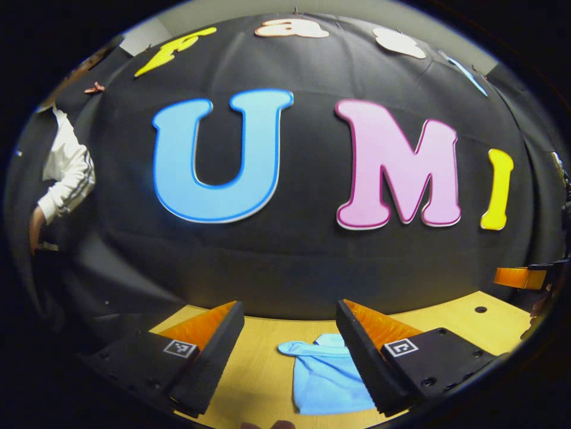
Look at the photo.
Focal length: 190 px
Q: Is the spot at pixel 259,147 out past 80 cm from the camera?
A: No
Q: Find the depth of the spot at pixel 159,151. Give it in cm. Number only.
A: 33.8
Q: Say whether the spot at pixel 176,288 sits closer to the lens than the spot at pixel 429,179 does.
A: No
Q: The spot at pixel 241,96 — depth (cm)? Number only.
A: 32.7
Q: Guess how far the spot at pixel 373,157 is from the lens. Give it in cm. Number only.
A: 34.2
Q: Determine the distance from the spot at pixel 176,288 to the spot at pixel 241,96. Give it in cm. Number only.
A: 57.4
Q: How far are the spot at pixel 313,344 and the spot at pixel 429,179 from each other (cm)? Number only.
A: 52.5
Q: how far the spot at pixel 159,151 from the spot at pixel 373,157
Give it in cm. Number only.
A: 45.7
